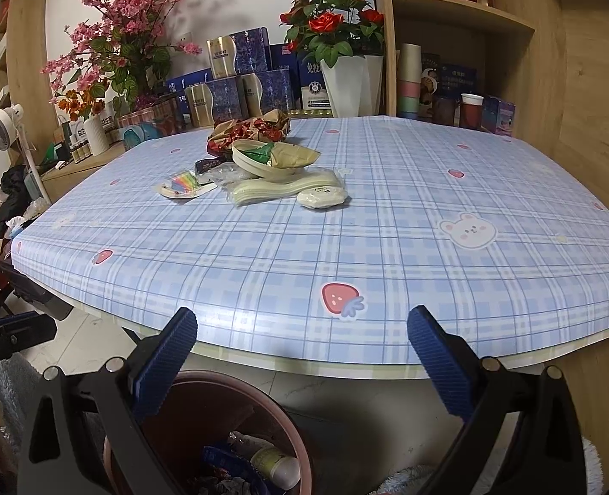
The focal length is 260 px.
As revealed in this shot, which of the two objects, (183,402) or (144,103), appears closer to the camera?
(183,402)

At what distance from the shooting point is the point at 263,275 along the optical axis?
19.6 cm

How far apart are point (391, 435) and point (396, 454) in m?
0.050

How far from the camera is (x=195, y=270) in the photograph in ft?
0.673

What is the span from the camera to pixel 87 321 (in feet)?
2.386

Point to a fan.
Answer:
[2,128]

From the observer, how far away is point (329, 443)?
0.456m

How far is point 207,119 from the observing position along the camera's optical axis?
822 mm

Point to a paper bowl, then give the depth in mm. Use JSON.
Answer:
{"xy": [260, 162], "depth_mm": 288}

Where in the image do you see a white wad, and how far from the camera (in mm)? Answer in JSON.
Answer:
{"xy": [322, 197], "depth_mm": 251}

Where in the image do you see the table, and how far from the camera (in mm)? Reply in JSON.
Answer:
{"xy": [388, 241], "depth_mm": 215}

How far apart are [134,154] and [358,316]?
72.2 centimetres

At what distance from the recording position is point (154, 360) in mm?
71

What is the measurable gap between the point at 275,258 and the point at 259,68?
0.793 meters

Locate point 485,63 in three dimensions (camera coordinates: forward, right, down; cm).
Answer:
(59.7, 65.4, -65.0)

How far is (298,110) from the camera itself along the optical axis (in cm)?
80.2

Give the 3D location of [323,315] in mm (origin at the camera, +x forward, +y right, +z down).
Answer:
(167, 12, 44)

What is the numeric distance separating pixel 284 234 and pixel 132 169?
1.473 ft

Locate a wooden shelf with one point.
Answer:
[465,19]

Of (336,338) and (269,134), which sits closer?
(336,338)

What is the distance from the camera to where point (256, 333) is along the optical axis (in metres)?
0.168

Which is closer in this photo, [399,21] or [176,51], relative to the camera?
[399,21]

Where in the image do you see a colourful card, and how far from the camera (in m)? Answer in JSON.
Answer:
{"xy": [181, 186], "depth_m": 0.327}
